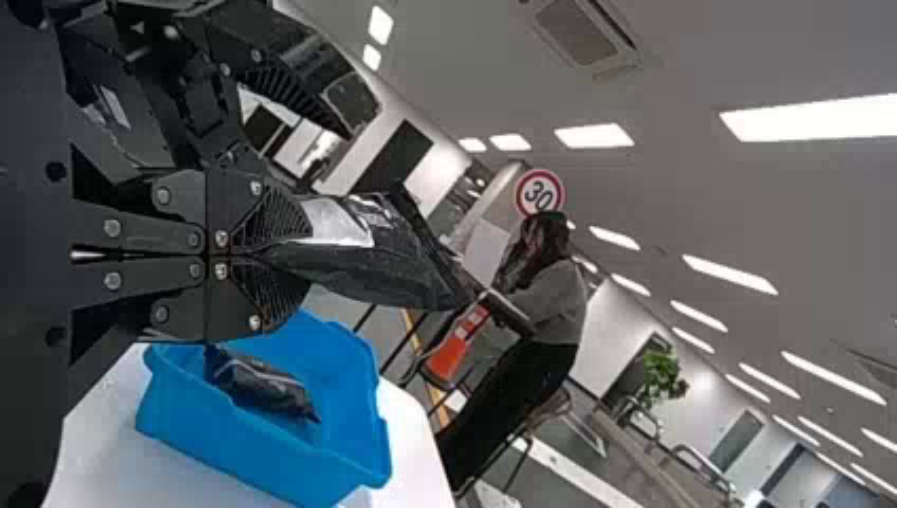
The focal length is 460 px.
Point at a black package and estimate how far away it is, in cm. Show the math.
Pixel: (263, 388)
Endpoints: (206, 368), (312, 404)
Span in pixels = √((312 − 206)² + (404 − 368)²) = 112 px
Real span ≈ 11.9 cm
Distance from the camera = focal length × real span / span in pixels = 460 × 11.9 / 112 = 48.9 cm
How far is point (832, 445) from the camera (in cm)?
639.3
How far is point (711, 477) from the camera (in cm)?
636.8
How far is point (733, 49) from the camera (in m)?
2.525
